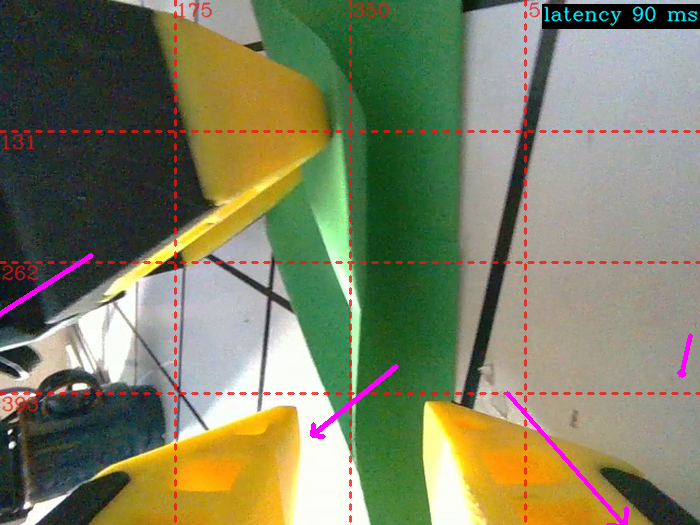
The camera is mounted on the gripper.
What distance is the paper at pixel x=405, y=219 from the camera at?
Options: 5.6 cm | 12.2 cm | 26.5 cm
12.2 cm
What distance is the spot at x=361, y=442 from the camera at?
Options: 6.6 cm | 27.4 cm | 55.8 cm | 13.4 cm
13.4 cm
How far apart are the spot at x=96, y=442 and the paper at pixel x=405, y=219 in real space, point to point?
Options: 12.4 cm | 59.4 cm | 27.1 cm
27.1 cm
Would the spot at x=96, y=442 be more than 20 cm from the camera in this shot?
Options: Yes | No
Yes
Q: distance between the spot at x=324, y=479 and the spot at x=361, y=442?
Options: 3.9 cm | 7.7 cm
3.9 cm
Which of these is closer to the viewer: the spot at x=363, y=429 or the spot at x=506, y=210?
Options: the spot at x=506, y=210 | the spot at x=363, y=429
the spot at x=506, y=210
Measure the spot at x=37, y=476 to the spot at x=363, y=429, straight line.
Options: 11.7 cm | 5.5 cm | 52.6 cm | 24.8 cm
24.8 cm
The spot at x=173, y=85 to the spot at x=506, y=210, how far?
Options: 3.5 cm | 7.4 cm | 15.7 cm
7.4 cm
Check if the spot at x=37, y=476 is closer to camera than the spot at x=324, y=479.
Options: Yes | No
No
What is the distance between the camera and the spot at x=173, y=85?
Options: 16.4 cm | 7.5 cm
7.5 cm
